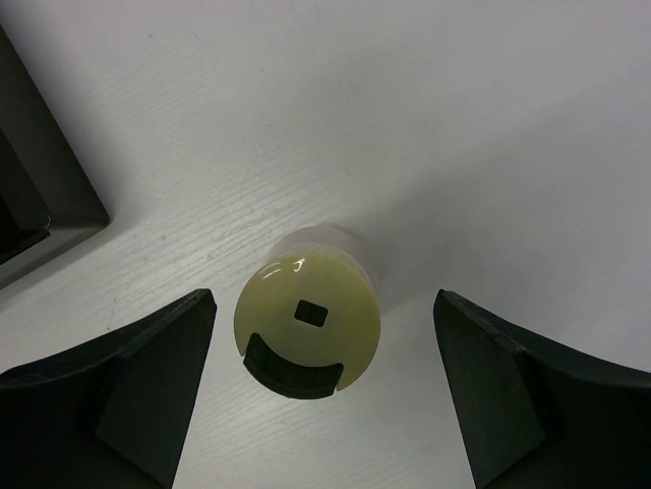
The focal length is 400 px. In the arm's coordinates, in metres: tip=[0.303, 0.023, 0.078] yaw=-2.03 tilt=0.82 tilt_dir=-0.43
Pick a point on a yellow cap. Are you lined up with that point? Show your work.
Yellow cap: at (308, 322)
Where the gripper would land, going straight down: (322, 299)
Error right in the picture: about -0.002 m
Error up in the picture: about -0.002 m
Picture right, in the arm's axes = (cos(yaw), sin(yaw)) = (cos(-2.03), sin(-2.03)) = (-0.443, -0.896)
Picture up, in the arm's axes = (-sin(yaw), cos(yaw)) = (0.896, -0.443)
Move = error right * picture right + error up * picture up = -0.002 * (-0.443, -0.896) + (-0.002) * (0.896, -0.443) = (-0.001, 0.003) m
New position = tip + move = (0.303, 0.023) + (-0.001, 0.003) = (0.302, 0.026) m
Length of the move = sqrt((-0.001)^2 + 0.003^2) = 0.003 m
Lined up (within 0.02 m)? 0.003 < 0.02, so yes
